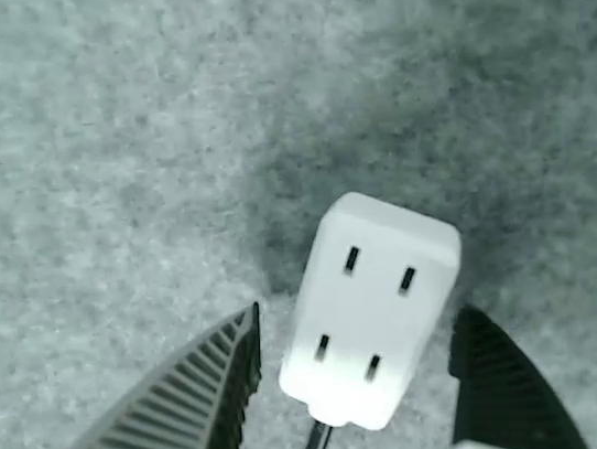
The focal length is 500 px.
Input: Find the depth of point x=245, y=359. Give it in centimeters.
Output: 11.2 centimeters
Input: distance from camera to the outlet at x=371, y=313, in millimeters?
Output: 120 millimeters
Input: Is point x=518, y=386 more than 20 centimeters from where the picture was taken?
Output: Nope
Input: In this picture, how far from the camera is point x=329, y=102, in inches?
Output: 5.2 inches
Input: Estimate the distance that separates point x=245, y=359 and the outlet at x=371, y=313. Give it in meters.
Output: 0.032 meters
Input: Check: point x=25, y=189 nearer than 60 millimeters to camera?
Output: Nope
